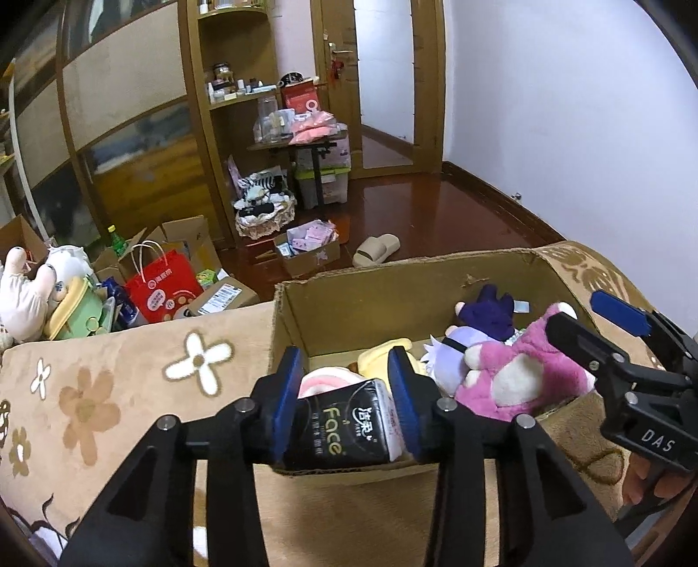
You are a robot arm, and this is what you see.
Q: distance between point x=285, y=506 and point x=500, y=273, in centimetres? A rough figure will do. Tell me briefly.
29 cm
What's the range from the camera to point x=338, y=218, in centimetres? A rough figure will do. Tell me briefly.
139 cm.
Tell me the distance between point x=235, y=236 and point x=338, y=218. (in centimetres) A rough figure will do. Tell me briefly.
54 cm
